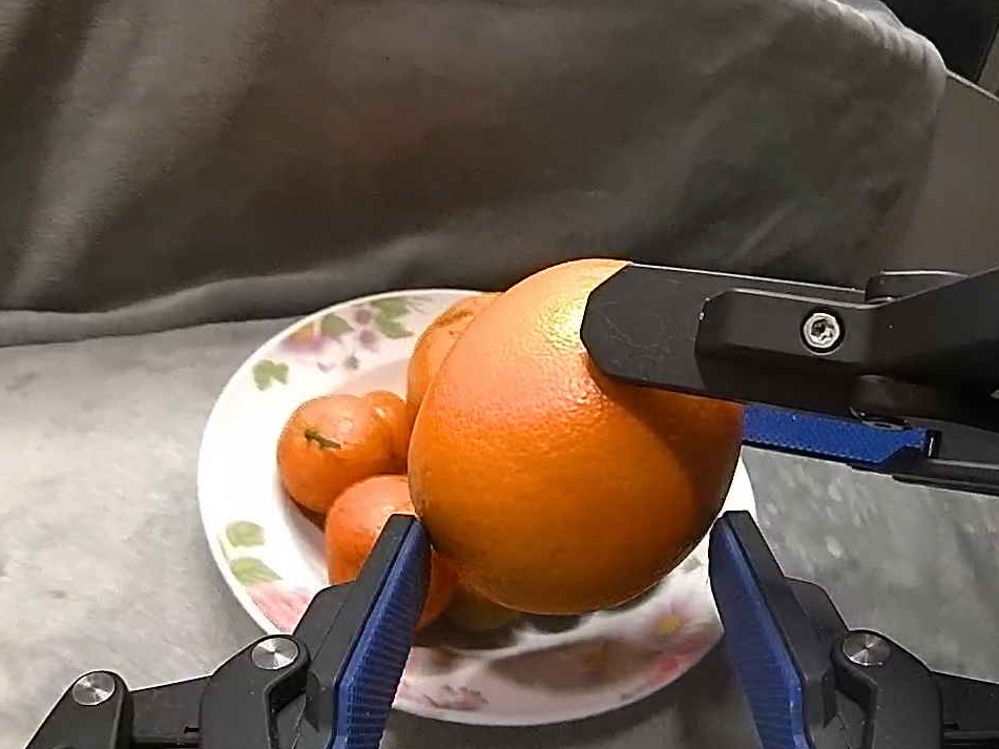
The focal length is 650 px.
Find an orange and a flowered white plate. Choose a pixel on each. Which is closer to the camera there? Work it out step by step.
Orange: pixel (562, 487), depth: about 10.3 cm
Flowered white plate: pixel (597, 663), depth: about 15.9 cm
Comparison: 10.3 < 15.9
Closer to the camera: orange
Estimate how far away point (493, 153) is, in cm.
28.5
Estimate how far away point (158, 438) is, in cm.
20.0
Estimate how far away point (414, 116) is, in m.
0.25
